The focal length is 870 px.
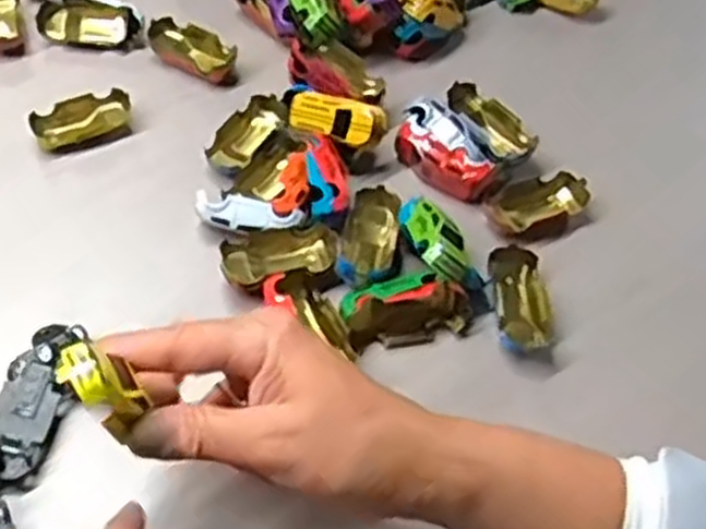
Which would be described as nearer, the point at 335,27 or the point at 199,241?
the point at 199,241

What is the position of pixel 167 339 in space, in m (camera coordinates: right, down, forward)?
(-0.075, 0.030, 0.346)

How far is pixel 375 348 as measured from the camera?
478 millimetres

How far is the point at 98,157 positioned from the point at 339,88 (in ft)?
0.53

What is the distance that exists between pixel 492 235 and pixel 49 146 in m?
0.28

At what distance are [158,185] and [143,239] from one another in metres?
0.04

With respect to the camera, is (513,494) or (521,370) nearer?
(513,494)

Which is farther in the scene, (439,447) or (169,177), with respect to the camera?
(169,177)

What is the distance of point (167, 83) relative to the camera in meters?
0.58

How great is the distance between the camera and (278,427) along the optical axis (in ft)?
1.09

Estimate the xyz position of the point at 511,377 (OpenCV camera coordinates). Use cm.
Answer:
(8.0, 5.8, 48.0)

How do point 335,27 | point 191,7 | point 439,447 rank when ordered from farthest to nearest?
1. point 191,7
2. point 335,27
3. point 439,447

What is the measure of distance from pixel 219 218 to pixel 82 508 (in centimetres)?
17.5

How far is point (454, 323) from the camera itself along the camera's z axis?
1.610 feet

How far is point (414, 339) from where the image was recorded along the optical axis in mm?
482

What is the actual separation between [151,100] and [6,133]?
9.8 cm

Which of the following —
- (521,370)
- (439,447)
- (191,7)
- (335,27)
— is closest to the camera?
(439,447)

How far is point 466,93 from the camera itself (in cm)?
57.9

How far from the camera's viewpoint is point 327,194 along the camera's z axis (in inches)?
19.86

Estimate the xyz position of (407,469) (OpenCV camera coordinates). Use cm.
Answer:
(1.9, 7.7, 34.2)

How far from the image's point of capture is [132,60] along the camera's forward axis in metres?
0.59

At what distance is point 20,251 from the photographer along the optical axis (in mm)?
482
